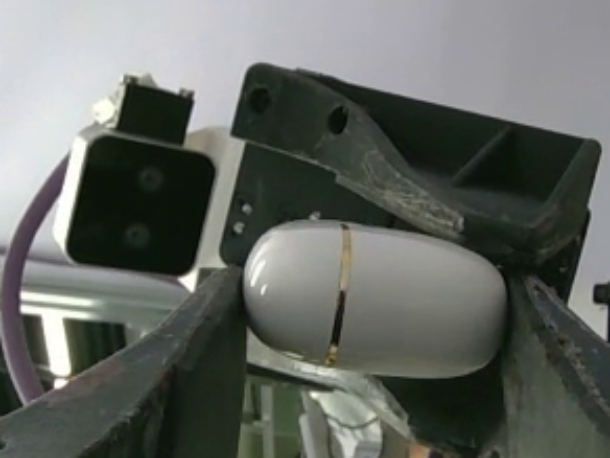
distance from camera to the point at 195,222, in m? -> approx. 0.271 m
Tell me which of the point at 218,224 and the point at 47,55 sits nearer to the lens. -> the point at 218,224
What distance separates the point at 527,318 from the camera, in m? -> approx. 0.116 m
the depth at the point at 212,262, in m? -> approx. 0.265 m
Less than 0.11 m from the camera: is that where the point at 331,178 is? -> nope
the depth at the point at 573,116, in m? -> approx. 0.741 m
